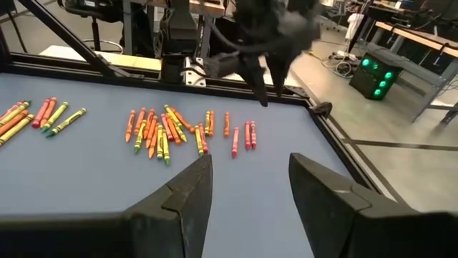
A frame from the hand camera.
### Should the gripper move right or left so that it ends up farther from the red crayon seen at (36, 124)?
right

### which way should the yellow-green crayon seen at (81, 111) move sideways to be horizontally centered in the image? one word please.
right

